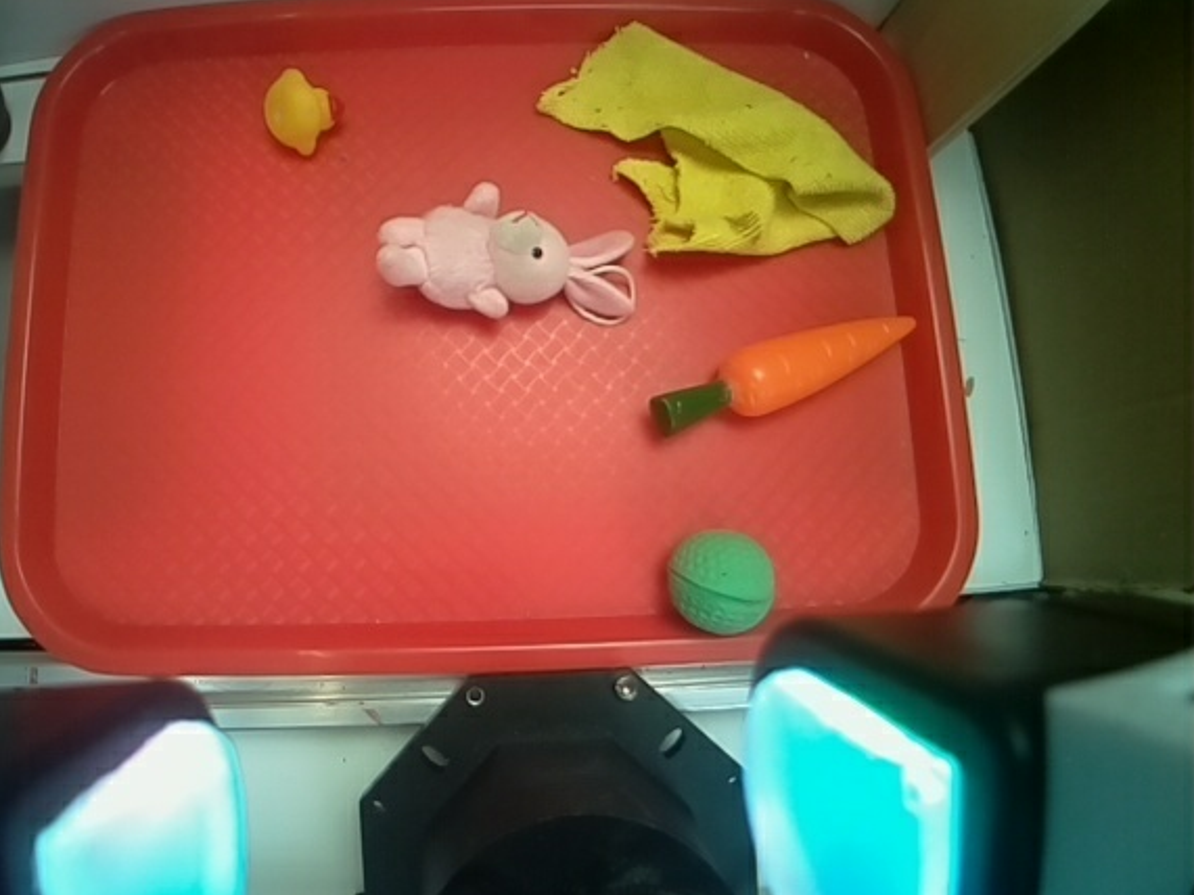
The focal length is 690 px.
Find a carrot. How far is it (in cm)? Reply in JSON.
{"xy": [785, 373], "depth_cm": 28.8}
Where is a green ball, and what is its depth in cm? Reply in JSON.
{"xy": [720, 580], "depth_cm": 26.6}
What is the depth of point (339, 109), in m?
0.322
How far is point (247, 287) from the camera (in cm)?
31.1
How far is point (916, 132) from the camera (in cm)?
31.5
